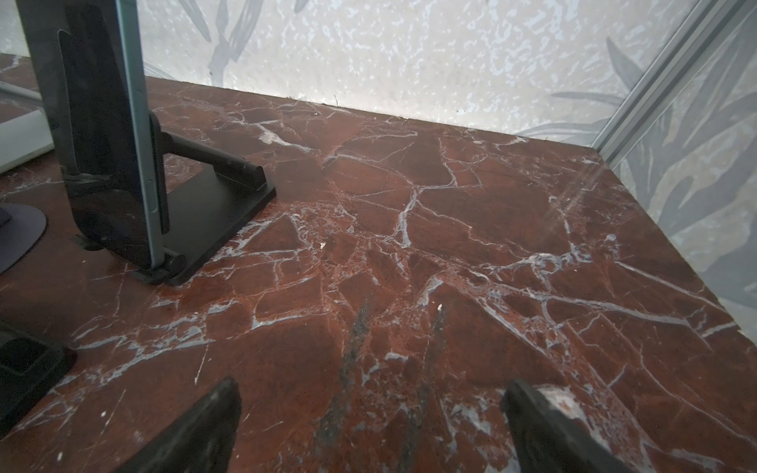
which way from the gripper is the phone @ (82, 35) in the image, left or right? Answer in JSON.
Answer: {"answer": "left"}
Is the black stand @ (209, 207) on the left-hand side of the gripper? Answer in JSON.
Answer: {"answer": true}
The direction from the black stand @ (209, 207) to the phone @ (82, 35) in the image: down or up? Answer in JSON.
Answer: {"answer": "up"}
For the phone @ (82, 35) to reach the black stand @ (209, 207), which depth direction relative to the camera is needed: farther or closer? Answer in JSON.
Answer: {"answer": "farther"}
